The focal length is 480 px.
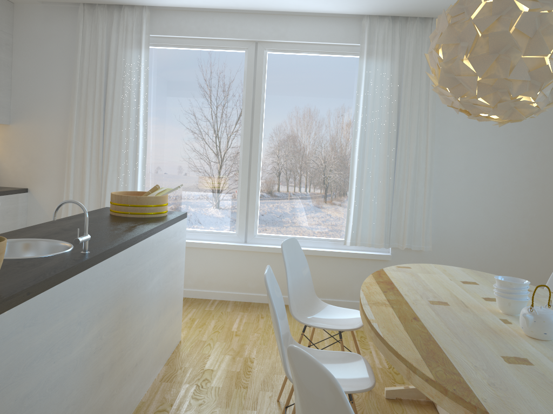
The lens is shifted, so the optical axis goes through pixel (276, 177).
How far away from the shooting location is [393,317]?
2.06 metres

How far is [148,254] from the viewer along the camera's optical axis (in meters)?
2.62

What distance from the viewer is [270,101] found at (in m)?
4.54

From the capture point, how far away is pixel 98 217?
9.74ft

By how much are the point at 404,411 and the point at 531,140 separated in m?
2.82

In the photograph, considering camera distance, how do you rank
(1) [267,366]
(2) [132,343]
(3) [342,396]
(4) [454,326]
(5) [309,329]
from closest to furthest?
(3) [342,396], (4) [454,326], (2) [132,343], (1) [267,366], (5) [309,329]

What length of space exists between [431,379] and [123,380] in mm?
1552

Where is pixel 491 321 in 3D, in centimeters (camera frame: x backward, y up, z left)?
(-209, -63, -94)

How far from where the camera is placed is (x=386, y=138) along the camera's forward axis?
430 cm

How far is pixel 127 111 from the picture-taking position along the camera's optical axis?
175 inches

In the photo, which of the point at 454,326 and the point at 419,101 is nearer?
the point at 454,326

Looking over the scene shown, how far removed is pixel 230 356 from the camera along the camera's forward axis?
10.8ft

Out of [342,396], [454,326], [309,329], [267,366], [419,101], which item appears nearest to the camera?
[342,396]

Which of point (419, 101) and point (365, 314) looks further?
point (419, 101)

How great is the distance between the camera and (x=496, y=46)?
6.04ft

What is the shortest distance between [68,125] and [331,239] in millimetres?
2734

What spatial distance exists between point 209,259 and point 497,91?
3229 millimetres

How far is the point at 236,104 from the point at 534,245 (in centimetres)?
305

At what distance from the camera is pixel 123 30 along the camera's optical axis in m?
4.42

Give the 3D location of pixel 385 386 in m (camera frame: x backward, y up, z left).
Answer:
(-2.97, -1.31, -0.68)

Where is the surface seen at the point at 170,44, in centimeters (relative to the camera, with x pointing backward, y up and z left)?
(-455, 126, 101)

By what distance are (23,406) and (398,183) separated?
349cm

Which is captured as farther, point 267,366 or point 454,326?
point 267,366
